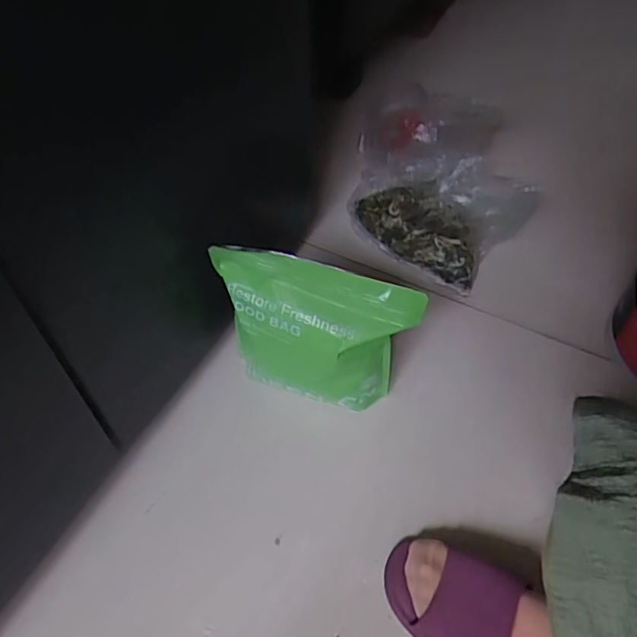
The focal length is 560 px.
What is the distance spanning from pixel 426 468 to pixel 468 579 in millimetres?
146

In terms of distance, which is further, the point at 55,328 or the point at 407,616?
the point at 55,328

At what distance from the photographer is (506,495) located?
2.010 ft

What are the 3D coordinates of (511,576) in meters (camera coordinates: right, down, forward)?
(0.173, 0.231, 0.502)

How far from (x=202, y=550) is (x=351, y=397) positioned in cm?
22.8

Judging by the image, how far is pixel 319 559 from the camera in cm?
57.1

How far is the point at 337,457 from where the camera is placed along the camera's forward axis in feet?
2.094

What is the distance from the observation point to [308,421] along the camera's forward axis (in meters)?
0.669

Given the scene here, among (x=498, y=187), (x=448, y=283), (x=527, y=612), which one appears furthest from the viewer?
(x=498, y=187)

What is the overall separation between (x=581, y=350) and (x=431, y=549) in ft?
1.210

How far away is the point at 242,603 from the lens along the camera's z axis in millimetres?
542

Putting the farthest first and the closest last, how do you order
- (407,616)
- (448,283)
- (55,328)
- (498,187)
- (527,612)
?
(498,187)
(448,283)
(55,328)
(407,616)
(527,612)

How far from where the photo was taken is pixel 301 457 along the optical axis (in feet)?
2.086

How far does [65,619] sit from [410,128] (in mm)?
807

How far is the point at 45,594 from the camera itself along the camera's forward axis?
583mm

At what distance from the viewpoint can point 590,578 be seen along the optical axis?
0.148 metres

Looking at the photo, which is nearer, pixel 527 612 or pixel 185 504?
pixel 527 612

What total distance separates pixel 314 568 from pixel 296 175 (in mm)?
548

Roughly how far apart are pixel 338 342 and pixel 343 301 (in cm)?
4.1

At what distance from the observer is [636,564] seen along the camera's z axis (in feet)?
0.462

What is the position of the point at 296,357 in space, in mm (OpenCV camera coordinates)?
(-24, 41, 590)

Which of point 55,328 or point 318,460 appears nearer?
point 318,460

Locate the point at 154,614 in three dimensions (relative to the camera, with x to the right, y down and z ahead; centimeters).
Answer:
(-15.9, 28.7, 54.2)
